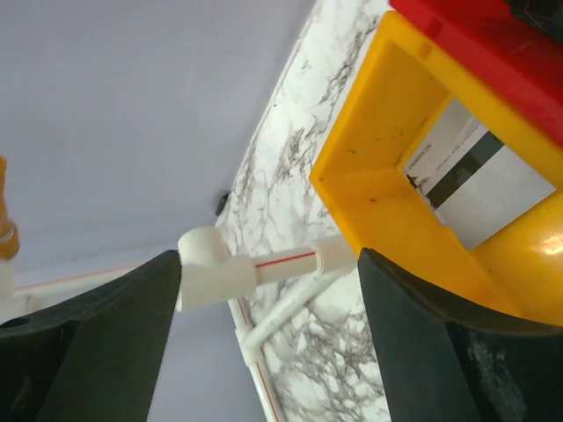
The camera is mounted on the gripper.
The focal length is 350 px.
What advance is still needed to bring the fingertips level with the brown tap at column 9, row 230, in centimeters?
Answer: About 8.2 centimeters.
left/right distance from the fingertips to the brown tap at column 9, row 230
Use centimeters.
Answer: Left: 20.9 centimeters.
